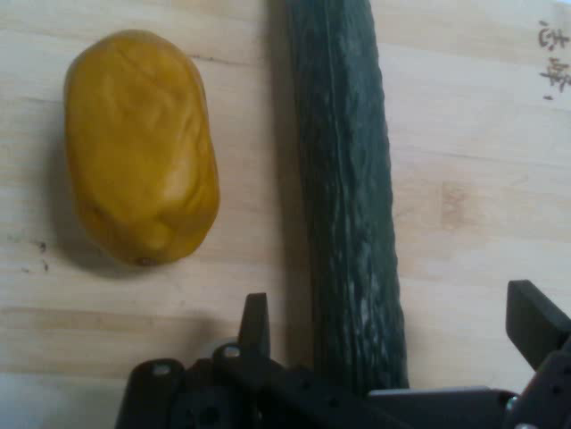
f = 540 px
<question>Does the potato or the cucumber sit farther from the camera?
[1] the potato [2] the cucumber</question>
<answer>2</answer>
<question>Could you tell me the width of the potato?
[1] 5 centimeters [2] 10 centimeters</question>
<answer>1</answer>
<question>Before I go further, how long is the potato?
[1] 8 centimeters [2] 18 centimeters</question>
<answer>1</answer>
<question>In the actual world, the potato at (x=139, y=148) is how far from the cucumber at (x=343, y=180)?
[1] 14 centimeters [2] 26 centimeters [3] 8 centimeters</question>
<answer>3</answer>
